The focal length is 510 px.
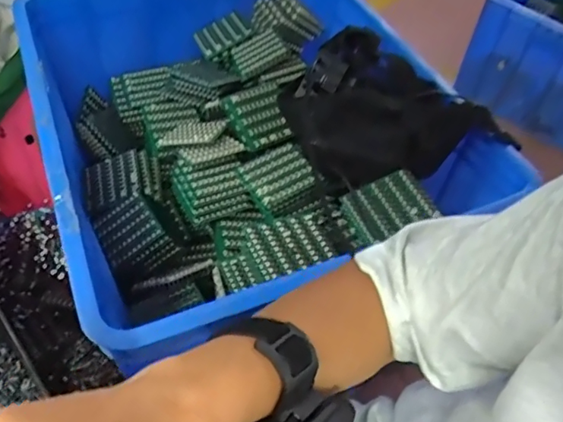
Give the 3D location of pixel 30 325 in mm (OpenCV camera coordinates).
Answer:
(-347, 158, 712)

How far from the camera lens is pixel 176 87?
0.806m

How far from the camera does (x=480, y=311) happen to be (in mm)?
289

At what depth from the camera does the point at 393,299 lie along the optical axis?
0.343 meters

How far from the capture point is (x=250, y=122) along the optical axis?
71.5 centimetres

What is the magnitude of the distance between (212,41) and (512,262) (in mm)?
704

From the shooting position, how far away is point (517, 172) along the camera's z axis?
58.8cm

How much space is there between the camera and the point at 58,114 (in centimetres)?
72.6

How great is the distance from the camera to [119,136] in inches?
36.03

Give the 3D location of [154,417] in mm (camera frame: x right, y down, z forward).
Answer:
(-55, 89, 222)

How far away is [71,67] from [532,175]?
0.711 m

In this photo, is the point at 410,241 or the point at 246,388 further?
the point at 410,241

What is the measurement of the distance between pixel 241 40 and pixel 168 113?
169 millimetres

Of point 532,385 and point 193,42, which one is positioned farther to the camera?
point 193,42

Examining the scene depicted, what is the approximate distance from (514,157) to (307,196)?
24.4 centimetres

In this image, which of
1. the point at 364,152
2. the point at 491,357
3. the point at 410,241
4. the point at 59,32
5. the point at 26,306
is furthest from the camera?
the point at 59,32

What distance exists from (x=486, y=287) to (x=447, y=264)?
0.034 metres

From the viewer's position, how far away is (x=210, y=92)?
0.786 m

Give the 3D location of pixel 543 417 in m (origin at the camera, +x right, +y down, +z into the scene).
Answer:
(0.142, 0.112, 0.279)

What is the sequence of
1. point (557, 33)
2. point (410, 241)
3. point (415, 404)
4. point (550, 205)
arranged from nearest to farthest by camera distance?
point (550, 205), point (410, 241), point (415, 404), point (557, 33)

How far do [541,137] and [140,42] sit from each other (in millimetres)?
1519

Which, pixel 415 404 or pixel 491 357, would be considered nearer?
pixel 491 357

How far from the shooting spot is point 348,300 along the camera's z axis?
362 mm
